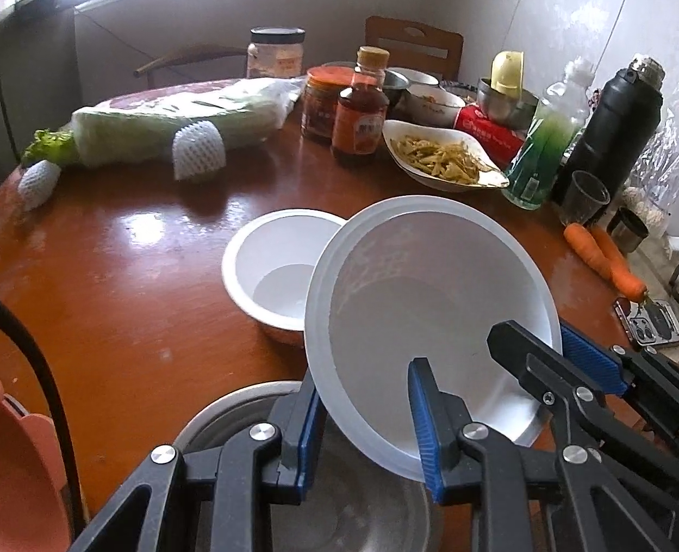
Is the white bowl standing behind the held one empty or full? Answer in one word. Empty
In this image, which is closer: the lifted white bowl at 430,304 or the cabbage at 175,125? lifted white bowl
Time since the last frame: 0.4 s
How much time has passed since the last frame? 0.4 s have passed since the last frame.
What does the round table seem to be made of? The table seems to be made of polished reddish-brown wood.
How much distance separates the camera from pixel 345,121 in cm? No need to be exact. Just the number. 37
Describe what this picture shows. Black gripper arms hold a white bowl over a dining table that has a wrapped leafy vegetable, jars, bottles, carrots and a dish of food on it.
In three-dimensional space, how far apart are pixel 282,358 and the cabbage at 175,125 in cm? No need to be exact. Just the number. 29
